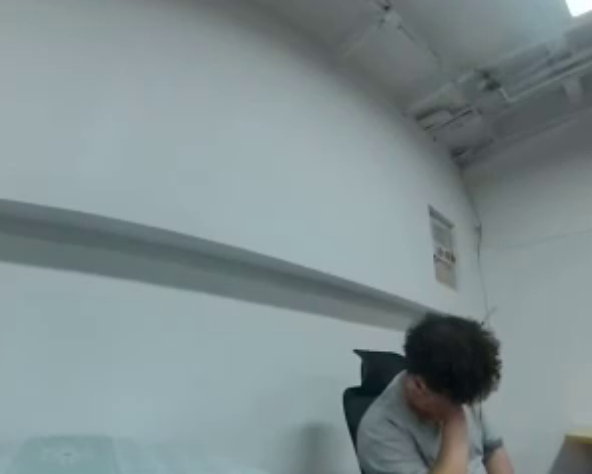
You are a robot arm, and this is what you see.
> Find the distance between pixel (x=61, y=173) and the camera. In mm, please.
812 mm
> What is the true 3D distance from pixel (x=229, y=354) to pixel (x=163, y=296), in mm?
369 mm
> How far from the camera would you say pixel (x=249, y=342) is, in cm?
123.5 cm
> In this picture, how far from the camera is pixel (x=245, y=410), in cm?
112.0 cm
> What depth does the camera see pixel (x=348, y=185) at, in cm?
177.3 cm
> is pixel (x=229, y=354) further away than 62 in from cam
No
